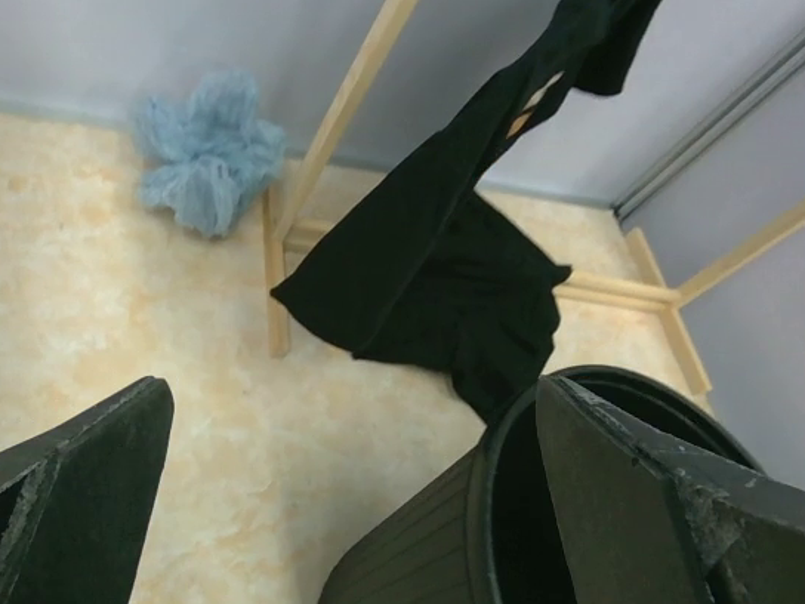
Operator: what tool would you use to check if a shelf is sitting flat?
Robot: a spirit level
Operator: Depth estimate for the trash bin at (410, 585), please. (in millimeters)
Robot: 346
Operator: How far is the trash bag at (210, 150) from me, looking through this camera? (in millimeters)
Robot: 609
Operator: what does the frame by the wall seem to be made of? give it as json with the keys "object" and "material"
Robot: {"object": "frame", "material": "wood"}
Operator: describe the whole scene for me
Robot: a dark, round bin with an open top stands on a pale, mottled floor, with dark gripper fingers at the bottom edges of the view. behind it, black fabric hangs over a light wooden frame near a plain greyish wall. a crumpled bluish, see-through bundle is by the wall too.
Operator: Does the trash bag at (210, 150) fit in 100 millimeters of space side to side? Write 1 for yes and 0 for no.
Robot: 0
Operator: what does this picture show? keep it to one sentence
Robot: it's a gripper's view of an open dark bin, with black cloth draped on a wooden frame and a crumpled light blue bundle near the wall.
